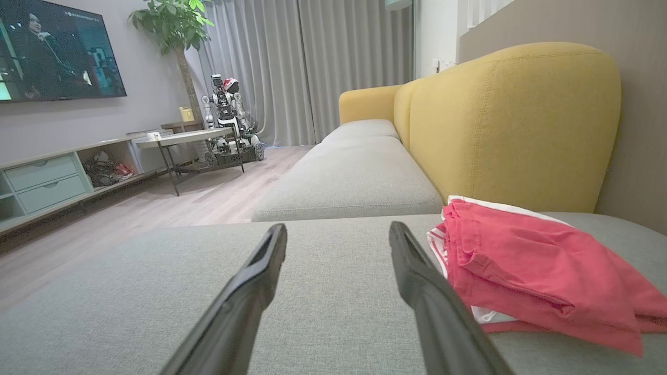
depth at the table at [182, 138]:
2.1 metres.
the point at [391, 162]/the point at [370, 218] farther from lens:
The point at [391, 162].
farthest of the point at [356, 36] and the point at [179, 129]:
The point at [356, 36].
estimated depth of the point at [126, 105]:
2.6 metres.
the point at [63, 197] depth (from camera):
1.7 metres.
the point at [615, 183] z distance from camera:
0.5 metres.
3D dist the table at [182, 138] to the point at [63, 197]:
0.9 metres.
